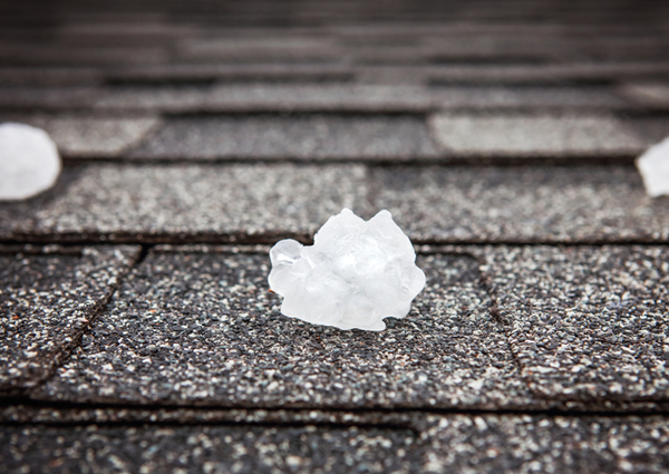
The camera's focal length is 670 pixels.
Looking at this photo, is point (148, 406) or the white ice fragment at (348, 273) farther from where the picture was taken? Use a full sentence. As for point (148, 406) and the white ice fragment at (348, 273), the farther away is the white ice fragment at (348, 273).
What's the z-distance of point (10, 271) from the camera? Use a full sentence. From the viewpoint of this photo, point (10, 271) is 9.9 inches away.
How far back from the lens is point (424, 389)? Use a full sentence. From the viewpoint of this photo, point (424, 389) is 7.7 inches away.
